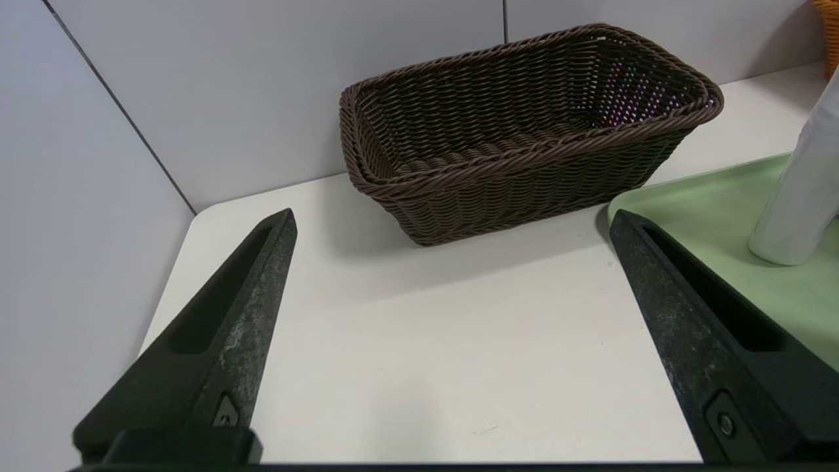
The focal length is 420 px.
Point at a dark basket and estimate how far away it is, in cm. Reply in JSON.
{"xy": [499, 136], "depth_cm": 48.6}
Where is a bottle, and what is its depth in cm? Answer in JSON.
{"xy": [802, 207], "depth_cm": 27.8}
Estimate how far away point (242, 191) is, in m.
0.516
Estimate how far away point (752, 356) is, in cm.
7.1
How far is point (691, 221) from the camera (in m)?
0.353
